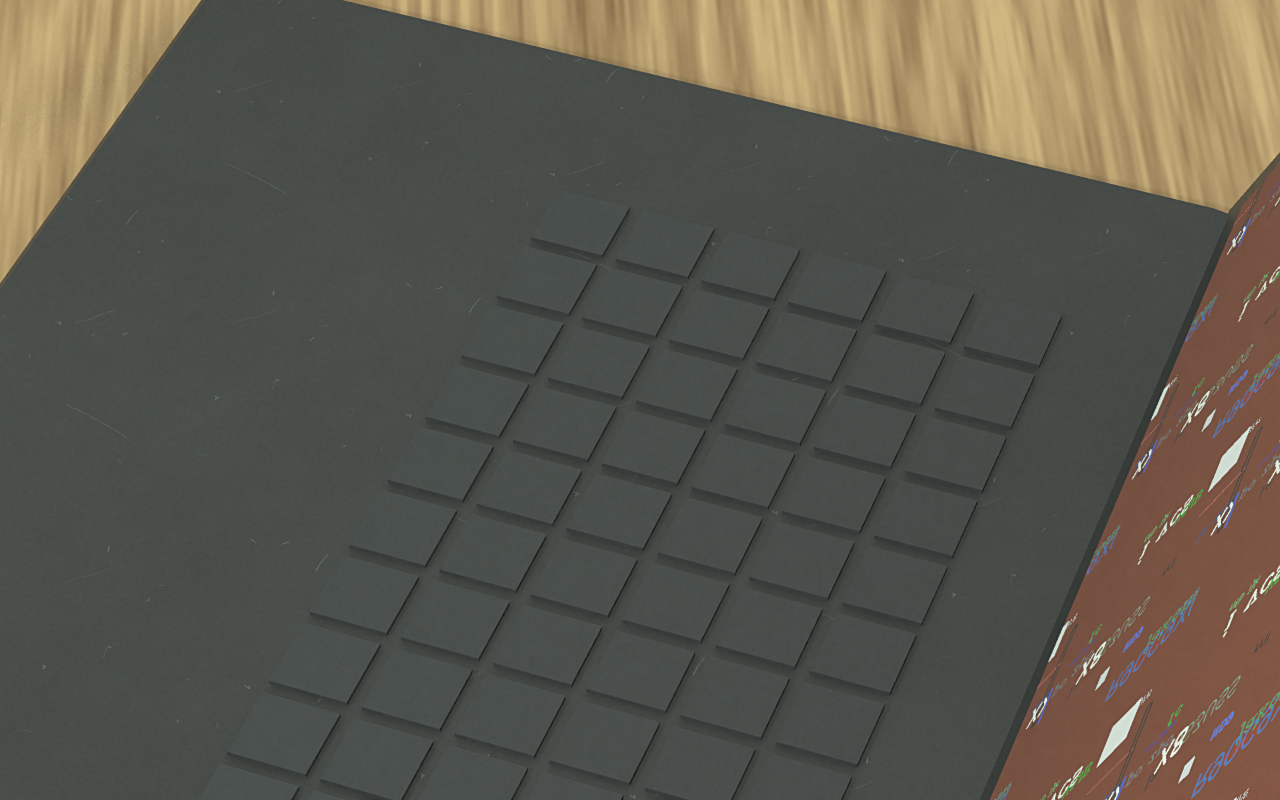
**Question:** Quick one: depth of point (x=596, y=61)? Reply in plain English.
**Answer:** The picture puts point (x=596, y=61) at a depth of 96.9cm.

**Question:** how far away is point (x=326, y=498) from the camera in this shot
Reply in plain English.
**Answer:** Seen from the camera, point (x=326, y=498) lies at a depth of 87.4cm.

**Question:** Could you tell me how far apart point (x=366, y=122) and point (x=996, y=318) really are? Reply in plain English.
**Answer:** The distance of point (x=366, y=122) from point (x=996, y=318) is about 14.7cm.

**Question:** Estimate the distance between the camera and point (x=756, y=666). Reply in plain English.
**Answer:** Measured from the camera, point (x=756, y=666) is 84.1cm away.

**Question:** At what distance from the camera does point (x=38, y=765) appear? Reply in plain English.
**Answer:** From the viewpoint of this photo, point (x=38, y=765) is 82.5cm away.

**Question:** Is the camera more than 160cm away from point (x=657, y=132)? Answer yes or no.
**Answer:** no

